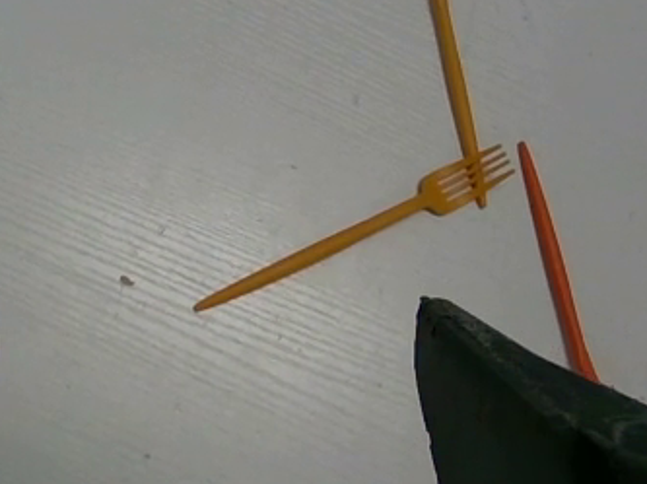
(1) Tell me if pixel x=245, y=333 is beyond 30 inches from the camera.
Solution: No
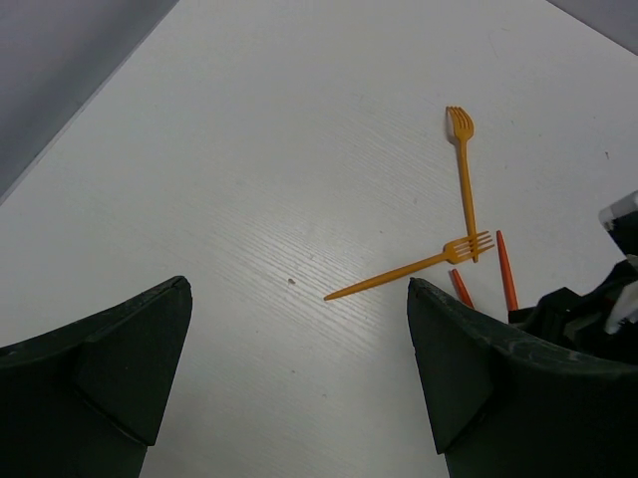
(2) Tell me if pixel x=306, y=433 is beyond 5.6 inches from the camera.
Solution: Yes
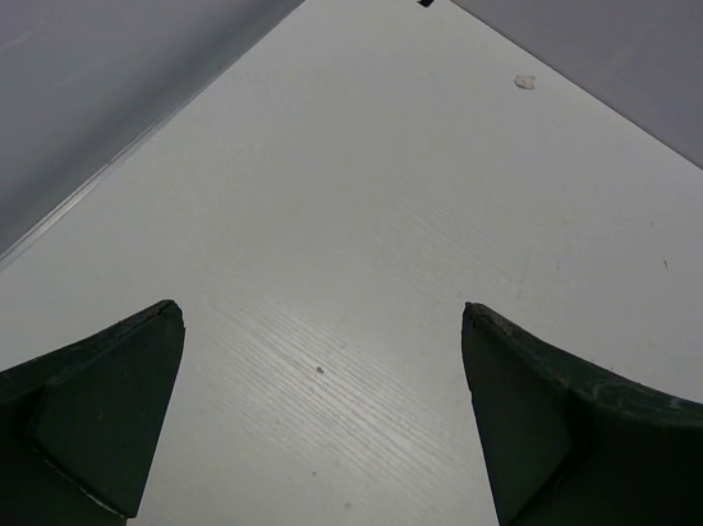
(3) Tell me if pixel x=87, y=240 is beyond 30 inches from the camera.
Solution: No
